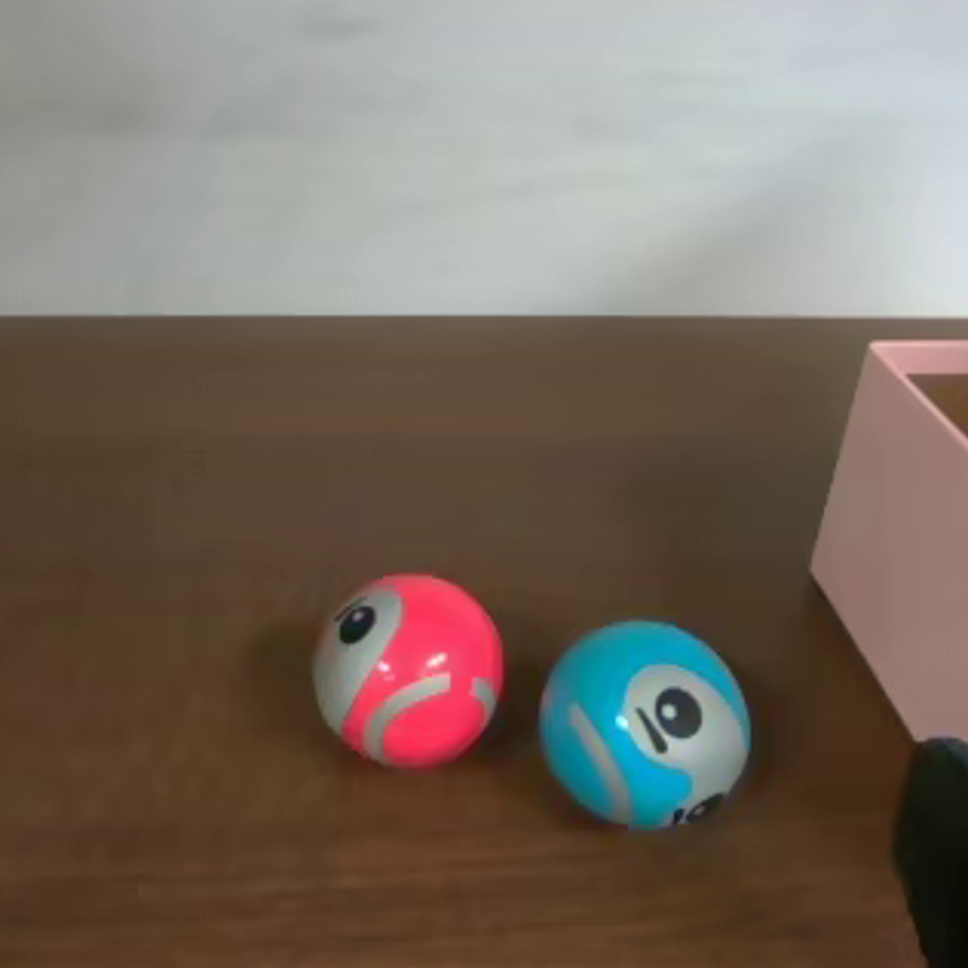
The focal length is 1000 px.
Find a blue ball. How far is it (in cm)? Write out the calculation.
Location: (647, 721)
Opposite edges: (540, 726), (748, 726)
Apparent size = 748 - 540 = 208 px
True size ≈ 5.7 cm
Depth = focal length × true size / apparent size = 1000 × 5.7 / 208 = 27.4 cm
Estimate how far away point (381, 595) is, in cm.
30.0
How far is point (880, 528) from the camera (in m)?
0.349
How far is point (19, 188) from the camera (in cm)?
58.1
